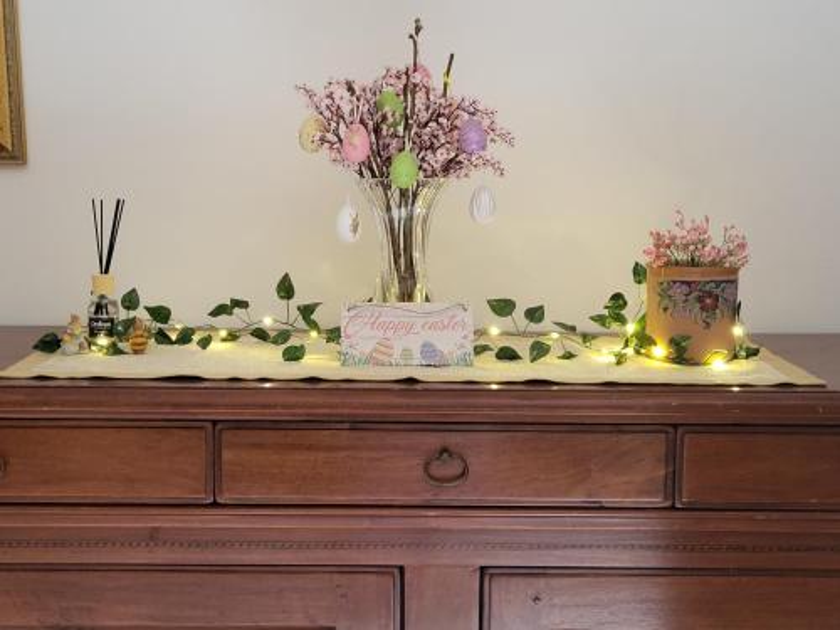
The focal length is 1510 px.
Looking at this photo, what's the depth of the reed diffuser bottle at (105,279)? 2.37 meters or so.
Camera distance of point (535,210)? It's roughly 2.64 meters from the lens.
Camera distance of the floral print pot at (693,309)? Close to 2.25 meters.
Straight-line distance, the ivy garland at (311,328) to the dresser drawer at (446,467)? Straight line: 0.42 meters.
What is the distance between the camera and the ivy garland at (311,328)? 2.44 meters, roughly.
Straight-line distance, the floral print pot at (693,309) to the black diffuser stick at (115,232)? approx 0.92 meters
